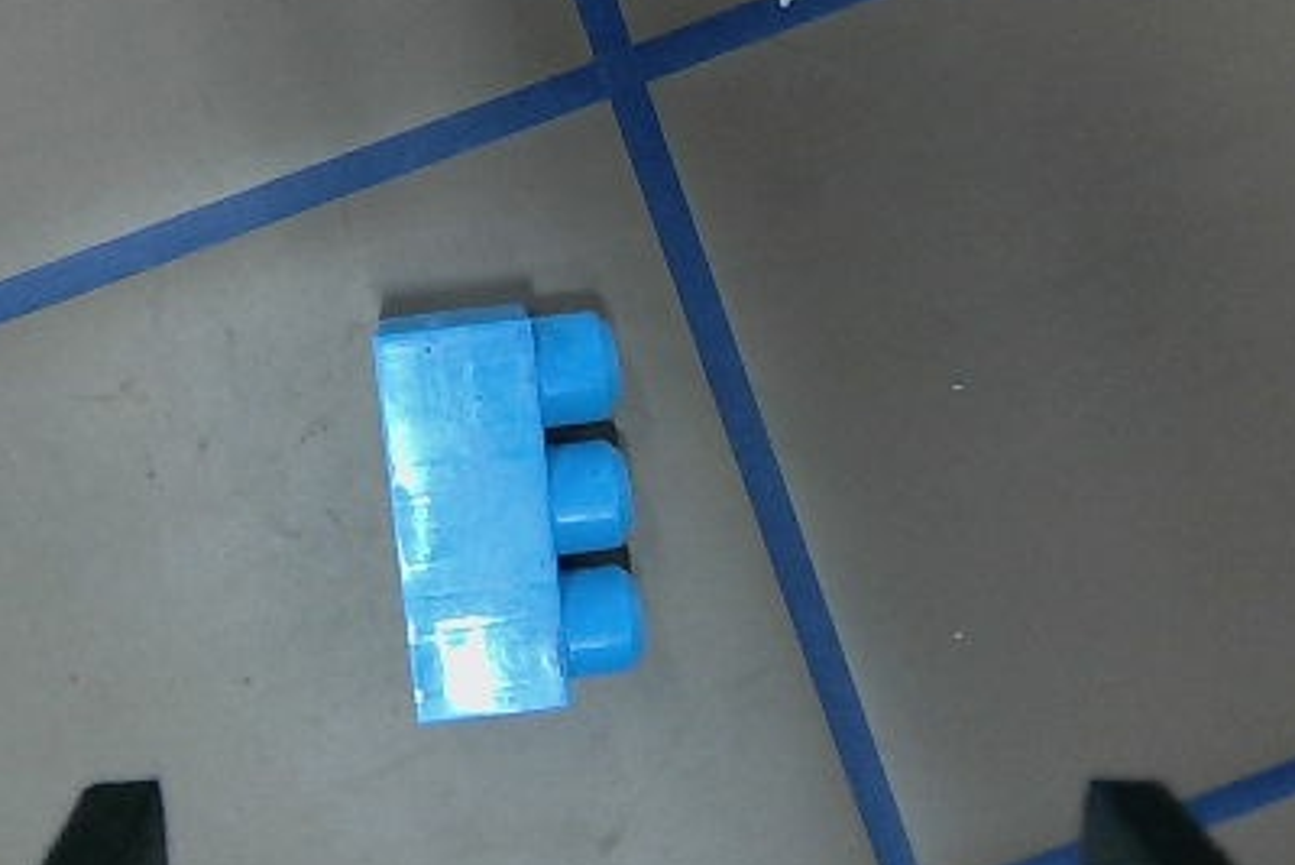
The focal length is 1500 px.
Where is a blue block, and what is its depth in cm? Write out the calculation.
Location: (490, 503)
Edge pixels: (492, 308), (534, 710)
Span in pixels = √((534 - 492)² + (710 - 308)²) = 404 px
Physical span ≈ 9.7 cm
Depth = focal length · physical span / span in pixels = 1500 · 9.7 / 404 = 36.0 cm
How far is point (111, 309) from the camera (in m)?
0.376
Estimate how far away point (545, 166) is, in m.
0.377
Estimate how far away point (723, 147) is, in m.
0.378
